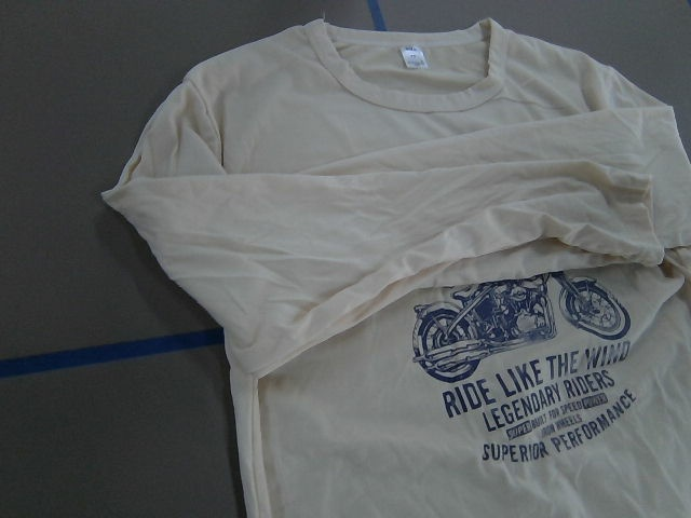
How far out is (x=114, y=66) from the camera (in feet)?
1.173

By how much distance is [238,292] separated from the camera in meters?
0.300

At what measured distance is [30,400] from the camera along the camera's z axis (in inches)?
10.55

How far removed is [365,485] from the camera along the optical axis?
0.950ft

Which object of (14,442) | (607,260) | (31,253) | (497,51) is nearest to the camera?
(14,442)

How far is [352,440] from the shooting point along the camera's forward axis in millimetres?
296

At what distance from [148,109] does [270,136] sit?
0.086 meters

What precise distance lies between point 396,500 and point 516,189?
251 millimetres

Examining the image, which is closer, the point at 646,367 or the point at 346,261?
the point at 346,261

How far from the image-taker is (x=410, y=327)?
0.335 meters

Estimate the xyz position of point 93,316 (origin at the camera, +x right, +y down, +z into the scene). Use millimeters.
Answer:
(-147, 32, 291)

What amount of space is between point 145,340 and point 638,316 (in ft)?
1.157

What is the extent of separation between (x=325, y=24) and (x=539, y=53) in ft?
0.666

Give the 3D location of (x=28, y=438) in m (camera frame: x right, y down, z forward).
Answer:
(-0.166, 0.092, 0.261)

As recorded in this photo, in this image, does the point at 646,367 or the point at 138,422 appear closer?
the point at 138,422

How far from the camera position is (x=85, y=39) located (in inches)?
14.17

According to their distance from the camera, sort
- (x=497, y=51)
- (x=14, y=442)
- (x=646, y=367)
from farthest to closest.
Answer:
(x=497, y=51), (x=646, y=367), (x=14, y=442)

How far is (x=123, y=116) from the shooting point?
0.345 meters

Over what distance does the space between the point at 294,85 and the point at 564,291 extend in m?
0.258

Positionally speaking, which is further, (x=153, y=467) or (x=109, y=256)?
(x=109, y=256)

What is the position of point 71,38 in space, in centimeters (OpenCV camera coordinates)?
(-19.6, -16.0, 35.7)

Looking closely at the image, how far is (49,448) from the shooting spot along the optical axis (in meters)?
0.262

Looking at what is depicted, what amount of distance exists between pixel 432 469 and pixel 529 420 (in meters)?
0.076
